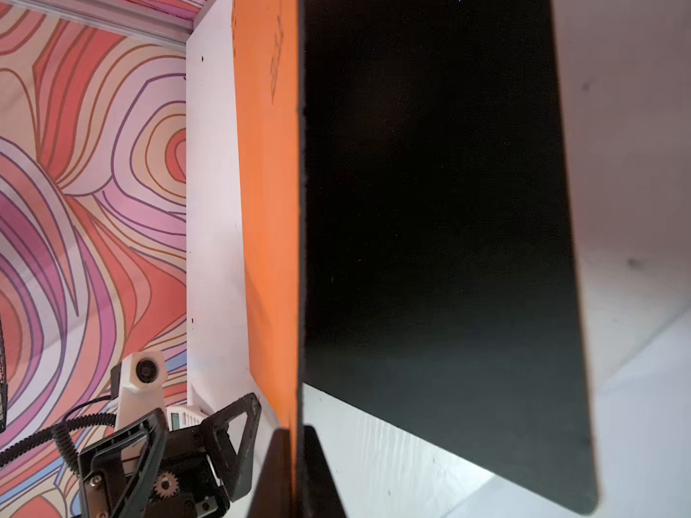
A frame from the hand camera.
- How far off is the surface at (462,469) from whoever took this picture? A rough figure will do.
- 0.16 meters
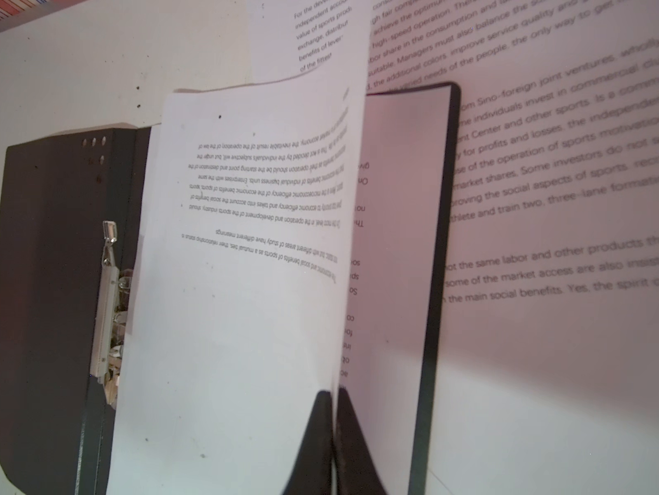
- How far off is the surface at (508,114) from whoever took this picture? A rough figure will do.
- 0.11 meters
